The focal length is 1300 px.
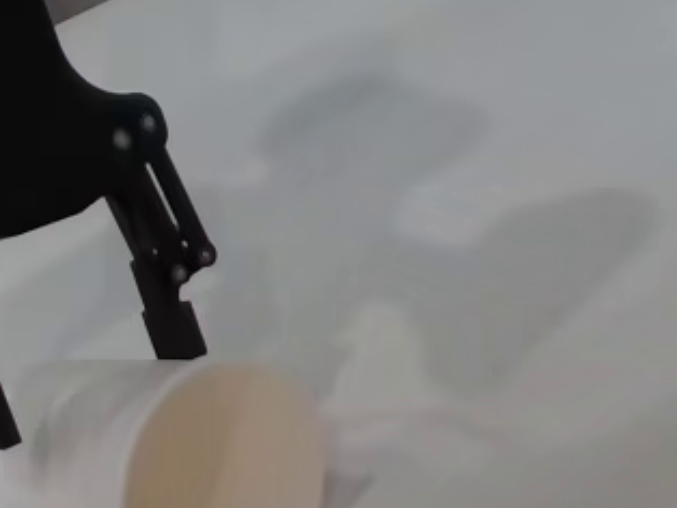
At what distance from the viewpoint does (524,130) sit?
52.3cm

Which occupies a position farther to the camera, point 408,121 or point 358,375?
point 408,121

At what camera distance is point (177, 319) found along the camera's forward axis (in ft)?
1.19

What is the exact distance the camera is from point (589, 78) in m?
0.54

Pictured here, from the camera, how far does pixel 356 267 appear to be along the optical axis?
48.0 centimetres

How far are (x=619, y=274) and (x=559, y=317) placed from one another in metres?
0.03

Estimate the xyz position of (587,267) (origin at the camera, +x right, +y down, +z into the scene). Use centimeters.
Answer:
(8.3, 0.5, 44.5)

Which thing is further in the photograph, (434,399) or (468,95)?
(468,95)

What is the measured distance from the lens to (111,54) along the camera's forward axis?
69.3 cm

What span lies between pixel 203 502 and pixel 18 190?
0.09m

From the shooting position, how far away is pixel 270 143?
57.0 cm

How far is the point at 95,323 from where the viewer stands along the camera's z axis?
495mm

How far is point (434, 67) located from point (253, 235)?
0.420 feet

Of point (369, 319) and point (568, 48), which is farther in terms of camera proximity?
point (568, 48)

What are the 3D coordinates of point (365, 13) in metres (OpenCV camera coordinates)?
(0.013, -0.118, 0.646)

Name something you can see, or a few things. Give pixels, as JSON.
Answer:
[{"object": "tipped clear plastic cup", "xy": [171, 496]}]

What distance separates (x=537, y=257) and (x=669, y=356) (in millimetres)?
70

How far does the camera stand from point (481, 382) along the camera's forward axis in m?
0.41
